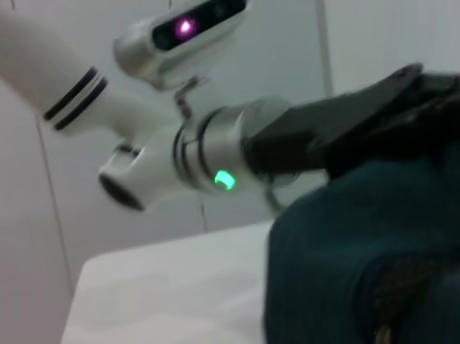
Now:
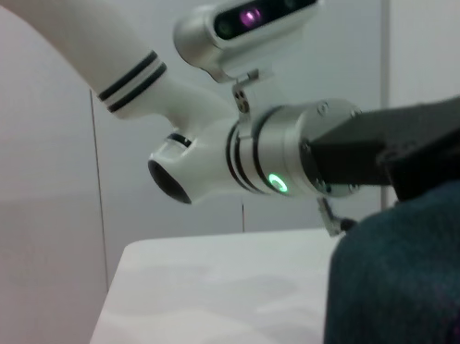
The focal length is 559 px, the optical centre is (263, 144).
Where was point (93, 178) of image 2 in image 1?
[46, 198]
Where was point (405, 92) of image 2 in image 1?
[344, 82]
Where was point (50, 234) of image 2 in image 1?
[8, 260]
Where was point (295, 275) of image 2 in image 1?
[252, 269]
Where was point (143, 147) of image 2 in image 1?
[94, 162]
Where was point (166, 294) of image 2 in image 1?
[128, 304]
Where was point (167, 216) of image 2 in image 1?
[125, 228]
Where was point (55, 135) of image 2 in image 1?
[2, 160]
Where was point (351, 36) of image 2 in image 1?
[287, 33]
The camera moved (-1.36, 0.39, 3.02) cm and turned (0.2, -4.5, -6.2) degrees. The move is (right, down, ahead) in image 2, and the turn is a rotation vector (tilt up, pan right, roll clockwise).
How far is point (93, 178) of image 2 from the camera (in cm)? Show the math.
Match in image 1: (46, 198)
Lens distortion: small
Corrected for the turn = (46, 198) rotated by (-0.2, 4.5, 6.2) degrees = (91, 178)
Parallax in x = 91 - 93 = -2 px, too small to triangulate
Estimated depth ~ 140.3 cm
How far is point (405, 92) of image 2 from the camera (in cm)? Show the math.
Match in image 1: (344, 82)
Lens distortion: small
Corrected for the turn = (344, 82) rotated by (-0.2, 4.5, 6.2) degrees = (396, 95)
Parallax in x = 396 - 405 = -9 px, too small to triangulate
Estimated depth ~ 127.0 cm
